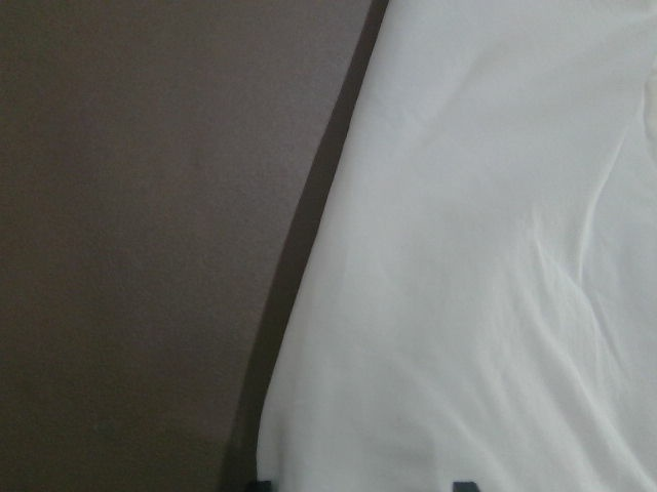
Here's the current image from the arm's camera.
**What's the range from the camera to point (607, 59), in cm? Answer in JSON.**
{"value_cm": 33.8}

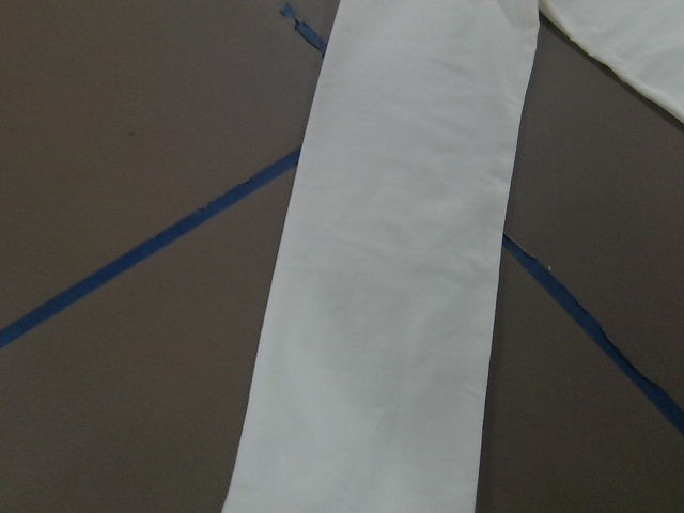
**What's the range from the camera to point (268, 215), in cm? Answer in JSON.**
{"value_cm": 30.5}

